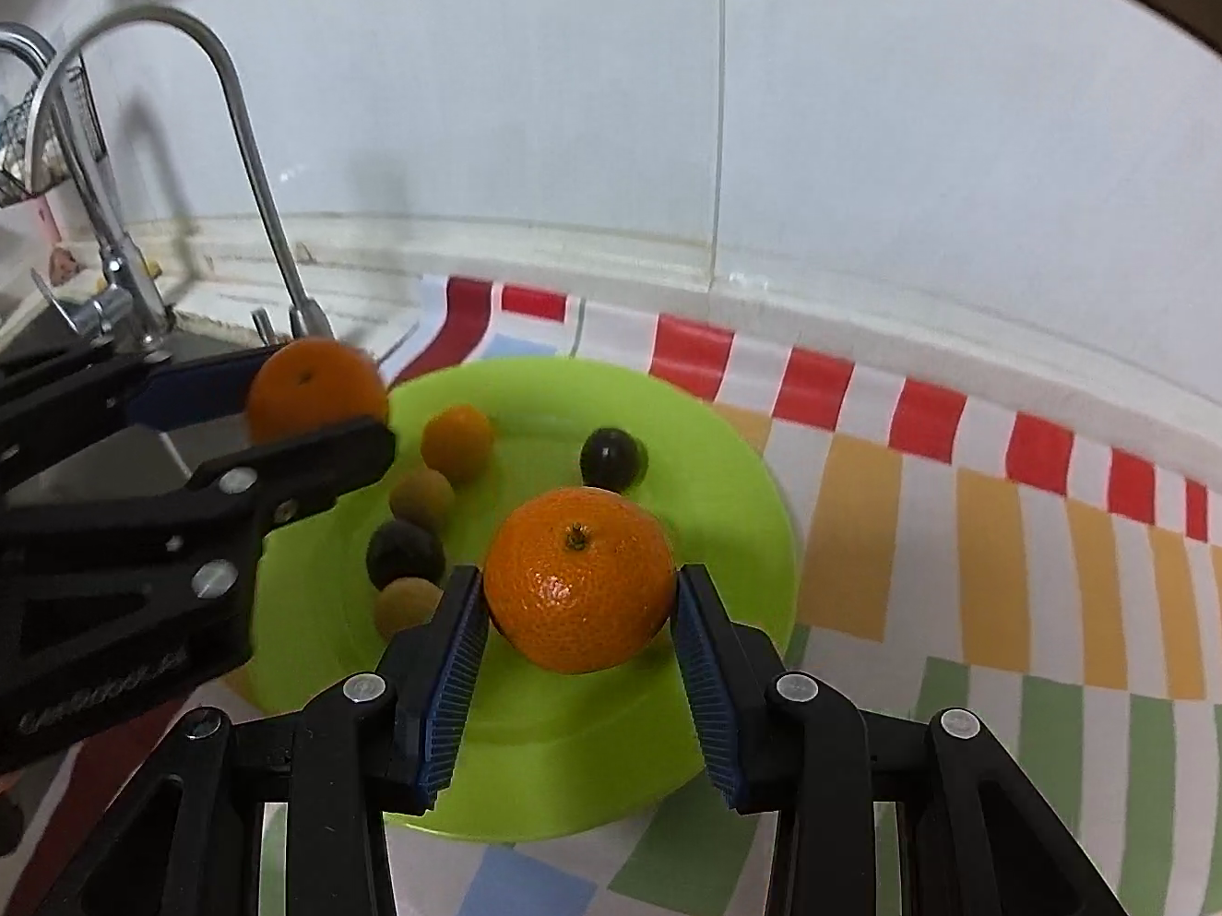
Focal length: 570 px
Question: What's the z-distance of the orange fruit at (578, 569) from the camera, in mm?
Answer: 98 mm

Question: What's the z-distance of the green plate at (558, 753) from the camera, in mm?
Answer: 157 mm

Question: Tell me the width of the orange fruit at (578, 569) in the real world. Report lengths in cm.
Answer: 3.6 cm

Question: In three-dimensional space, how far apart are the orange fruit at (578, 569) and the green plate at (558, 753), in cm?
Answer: 9.6 cm

